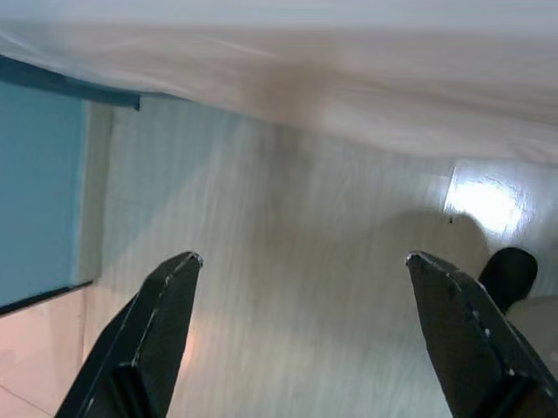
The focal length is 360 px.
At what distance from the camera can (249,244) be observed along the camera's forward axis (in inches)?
27.53

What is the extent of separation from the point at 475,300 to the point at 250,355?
0.696 m

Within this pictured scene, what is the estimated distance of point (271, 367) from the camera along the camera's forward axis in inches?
27.37

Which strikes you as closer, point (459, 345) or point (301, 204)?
point (459, 345)

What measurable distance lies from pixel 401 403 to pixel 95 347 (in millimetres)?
675

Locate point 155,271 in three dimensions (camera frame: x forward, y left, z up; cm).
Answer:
(9.3, 3.3, -1.7)

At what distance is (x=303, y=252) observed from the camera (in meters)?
0.661

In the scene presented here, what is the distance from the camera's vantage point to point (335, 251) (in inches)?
25.31

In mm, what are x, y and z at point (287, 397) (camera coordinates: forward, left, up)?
(688, -11, -369)

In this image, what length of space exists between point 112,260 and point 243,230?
356 mm

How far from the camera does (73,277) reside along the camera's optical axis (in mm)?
837

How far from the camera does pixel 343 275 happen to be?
64.0cm

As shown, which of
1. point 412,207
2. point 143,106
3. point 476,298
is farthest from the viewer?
point 143,106

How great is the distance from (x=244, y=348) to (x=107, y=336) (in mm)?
694

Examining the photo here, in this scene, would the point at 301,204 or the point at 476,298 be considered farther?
the point at 301,204

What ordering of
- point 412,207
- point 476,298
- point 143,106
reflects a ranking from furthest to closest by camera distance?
point 143,106 > point 412,207 > point 476,298

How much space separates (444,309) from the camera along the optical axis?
0.089 metres

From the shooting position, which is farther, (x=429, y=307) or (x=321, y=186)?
(x=321, y=186)

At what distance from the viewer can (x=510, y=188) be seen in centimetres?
54.9

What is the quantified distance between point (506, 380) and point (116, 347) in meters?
0.074

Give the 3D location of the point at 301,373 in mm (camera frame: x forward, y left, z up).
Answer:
(677, -37, -316)

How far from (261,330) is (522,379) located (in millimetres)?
674

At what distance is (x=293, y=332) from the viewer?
67.9cm
